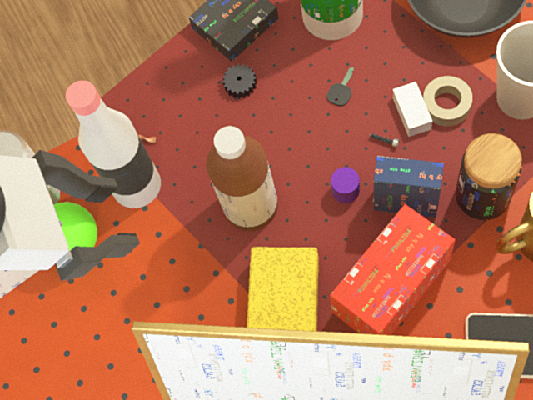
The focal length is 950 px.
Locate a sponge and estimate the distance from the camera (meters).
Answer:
[283, 288], 1.030 meters

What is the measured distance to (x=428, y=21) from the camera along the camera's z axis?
115.1 centimetres

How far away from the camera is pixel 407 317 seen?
41.03 inches

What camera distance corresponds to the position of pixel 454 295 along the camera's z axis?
1.045 m

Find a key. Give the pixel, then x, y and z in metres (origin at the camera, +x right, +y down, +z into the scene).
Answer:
(341, 91), at (0.090, -0.132, 1.149)

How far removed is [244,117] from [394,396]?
408 mm

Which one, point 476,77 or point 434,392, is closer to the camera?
point 434,392

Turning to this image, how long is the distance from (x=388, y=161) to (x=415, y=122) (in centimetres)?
10.7

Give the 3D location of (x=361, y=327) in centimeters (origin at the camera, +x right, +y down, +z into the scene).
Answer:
(10.0, 13.5, 100.4)

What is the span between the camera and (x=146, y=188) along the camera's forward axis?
109.4 cm

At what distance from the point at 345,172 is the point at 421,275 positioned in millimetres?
163

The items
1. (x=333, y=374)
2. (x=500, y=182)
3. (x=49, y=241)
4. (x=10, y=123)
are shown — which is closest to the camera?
(x=49, y=241)

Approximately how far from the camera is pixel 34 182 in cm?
75.4

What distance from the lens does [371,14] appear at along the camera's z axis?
1187 millimetres

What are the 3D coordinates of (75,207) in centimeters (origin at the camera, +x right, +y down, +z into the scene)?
(-21.7, 0.8, 107.5)

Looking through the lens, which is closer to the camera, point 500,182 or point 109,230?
point 500,182

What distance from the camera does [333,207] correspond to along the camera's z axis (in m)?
1.098

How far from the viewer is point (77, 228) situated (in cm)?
105.9

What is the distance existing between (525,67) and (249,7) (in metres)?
0.342
